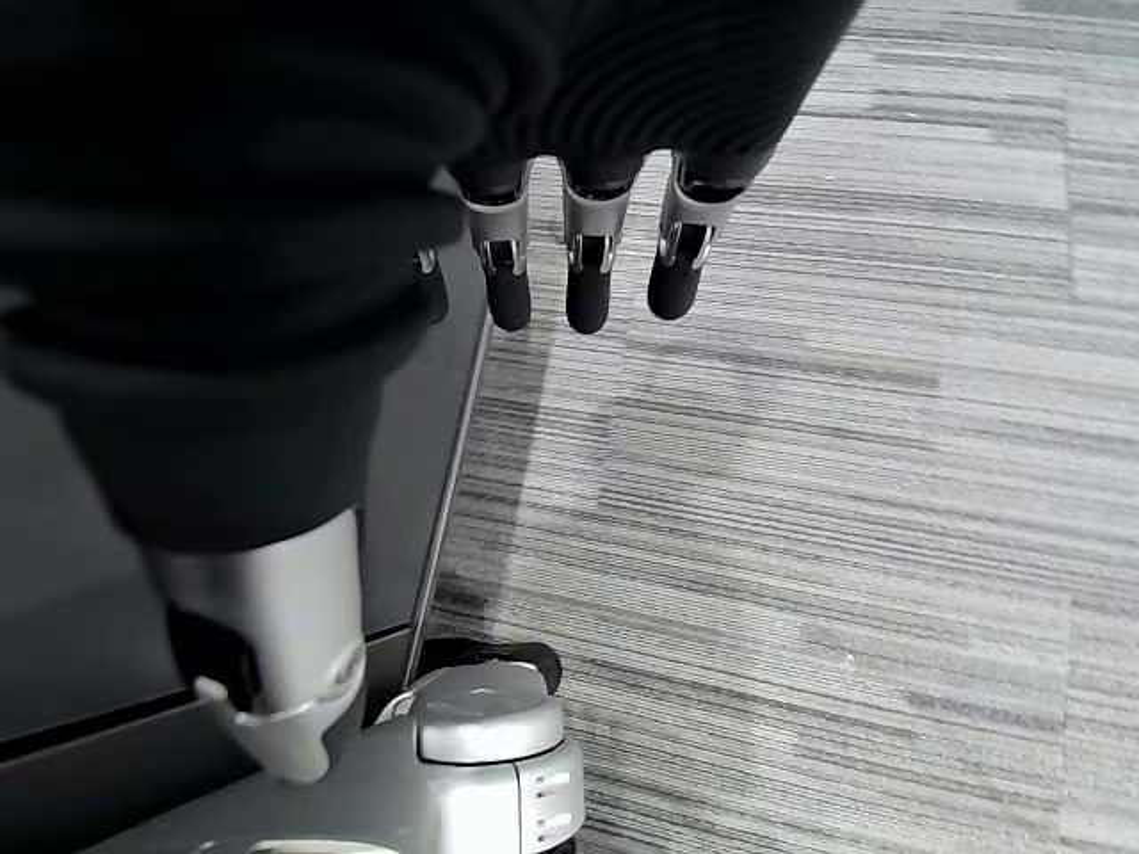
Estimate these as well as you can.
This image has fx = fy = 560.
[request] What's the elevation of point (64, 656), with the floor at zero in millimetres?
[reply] approximately 460 mm
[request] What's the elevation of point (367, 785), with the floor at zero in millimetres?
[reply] approximately 391 mm
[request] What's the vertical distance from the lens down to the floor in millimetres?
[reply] approximately 602 mm
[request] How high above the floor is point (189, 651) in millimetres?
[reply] approximately 524 mm
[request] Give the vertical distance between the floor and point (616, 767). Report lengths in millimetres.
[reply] approximately 0 mm
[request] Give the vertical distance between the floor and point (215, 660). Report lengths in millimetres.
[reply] approximately 523 mm
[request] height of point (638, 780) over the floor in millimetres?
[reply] approximately 0 mm
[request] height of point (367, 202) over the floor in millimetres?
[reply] approximately 556 mm
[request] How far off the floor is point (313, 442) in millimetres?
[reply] approximately 539 mm
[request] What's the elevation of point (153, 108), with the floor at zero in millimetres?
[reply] approximately 570 mm
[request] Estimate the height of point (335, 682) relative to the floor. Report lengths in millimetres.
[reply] approximately 509 mm
